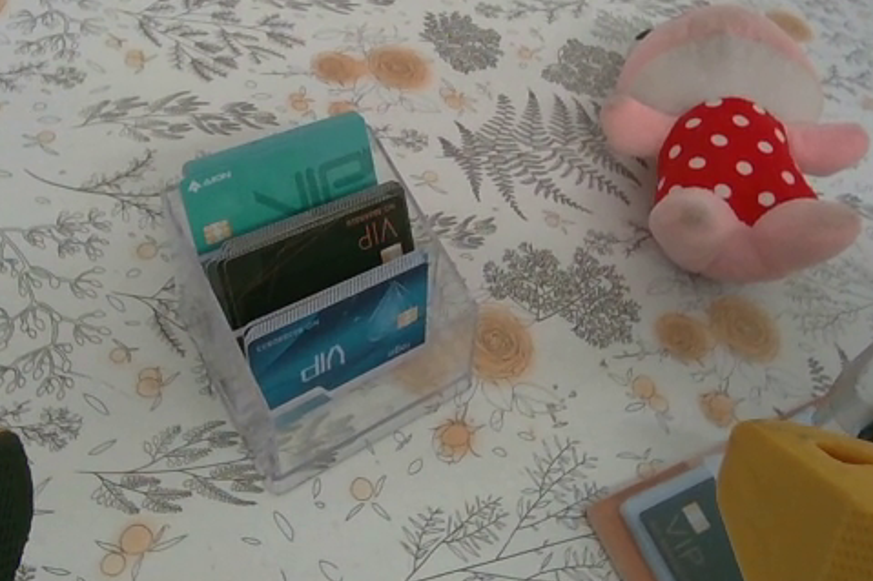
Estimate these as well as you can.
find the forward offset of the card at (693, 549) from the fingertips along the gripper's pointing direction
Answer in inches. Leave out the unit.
5.4
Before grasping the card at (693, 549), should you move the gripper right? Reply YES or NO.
YES
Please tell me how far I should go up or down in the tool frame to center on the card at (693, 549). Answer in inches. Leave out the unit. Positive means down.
7.5
